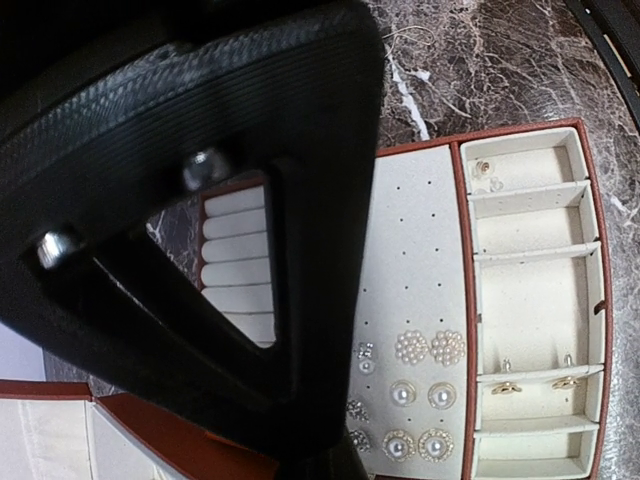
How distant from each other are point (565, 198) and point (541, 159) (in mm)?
24

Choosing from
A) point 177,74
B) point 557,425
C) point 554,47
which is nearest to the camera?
point 177,74

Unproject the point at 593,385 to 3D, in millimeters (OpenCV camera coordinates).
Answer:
(116, 59, 99)

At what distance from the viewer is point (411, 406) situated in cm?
13.0

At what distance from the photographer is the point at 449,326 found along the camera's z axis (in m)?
0.128

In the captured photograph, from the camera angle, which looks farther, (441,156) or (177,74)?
(441,156)

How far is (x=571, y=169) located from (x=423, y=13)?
0.420 feet

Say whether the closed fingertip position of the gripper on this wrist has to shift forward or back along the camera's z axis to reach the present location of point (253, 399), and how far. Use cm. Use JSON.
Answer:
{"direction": "back", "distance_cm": 3.7}

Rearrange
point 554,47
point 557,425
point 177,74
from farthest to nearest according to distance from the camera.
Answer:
1. point 554,47
2. point 557,425
3. point 177,74

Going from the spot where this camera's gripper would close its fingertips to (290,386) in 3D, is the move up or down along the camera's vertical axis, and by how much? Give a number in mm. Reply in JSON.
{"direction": "up", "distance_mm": 28}

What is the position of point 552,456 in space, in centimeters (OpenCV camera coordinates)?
(11.1, 9.9, 10.9)

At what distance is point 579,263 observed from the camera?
0.119 metres

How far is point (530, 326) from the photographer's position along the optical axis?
12.7cm

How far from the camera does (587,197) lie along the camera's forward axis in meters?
0.107

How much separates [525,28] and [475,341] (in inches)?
6.62

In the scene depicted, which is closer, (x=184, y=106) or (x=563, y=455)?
(x=184, y=106)

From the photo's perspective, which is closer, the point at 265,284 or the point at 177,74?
the point at 177,74

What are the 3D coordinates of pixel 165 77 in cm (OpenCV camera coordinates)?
(-1.4, -1.6, 2.8)

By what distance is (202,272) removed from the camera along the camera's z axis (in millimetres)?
201

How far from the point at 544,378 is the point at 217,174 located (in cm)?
14.3

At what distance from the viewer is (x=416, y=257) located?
0.139m

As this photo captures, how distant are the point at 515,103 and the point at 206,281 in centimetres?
19.8

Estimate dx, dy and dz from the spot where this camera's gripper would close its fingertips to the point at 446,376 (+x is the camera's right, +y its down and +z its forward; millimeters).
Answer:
(52, 1, 32)

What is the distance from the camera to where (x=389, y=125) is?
0.578 feet

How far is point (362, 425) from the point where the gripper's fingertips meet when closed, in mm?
58

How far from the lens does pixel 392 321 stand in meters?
0.140

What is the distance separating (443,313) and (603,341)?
0.229ft
